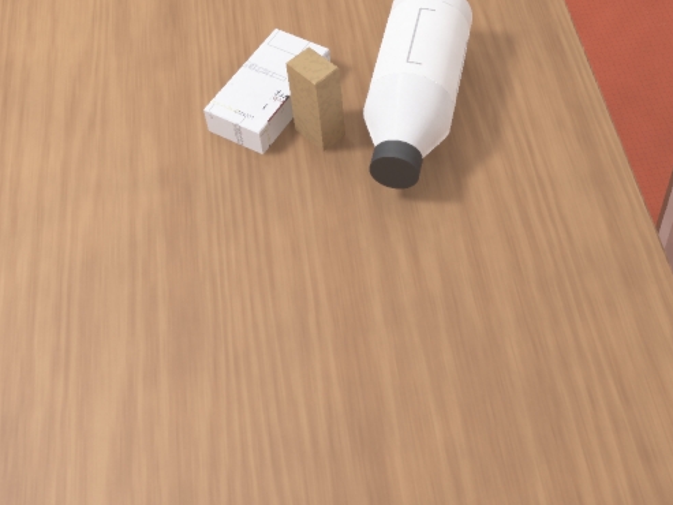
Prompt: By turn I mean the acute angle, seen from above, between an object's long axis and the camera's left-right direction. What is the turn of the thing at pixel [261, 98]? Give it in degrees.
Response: 59

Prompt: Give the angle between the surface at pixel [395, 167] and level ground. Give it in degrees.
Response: 90

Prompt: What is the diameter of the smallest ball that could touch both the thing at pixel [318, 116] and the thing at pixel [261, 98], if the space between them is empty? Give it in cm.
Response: 0.7

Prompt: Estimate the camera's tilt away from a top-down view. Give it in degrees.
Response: 34

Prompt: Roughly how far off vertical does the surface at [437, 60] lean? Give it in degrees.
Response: 59

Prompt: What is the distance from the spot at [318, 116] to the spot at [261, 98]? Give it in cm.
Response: 4.8

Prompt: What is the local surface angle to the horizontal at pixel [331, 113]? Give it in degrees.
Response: 90

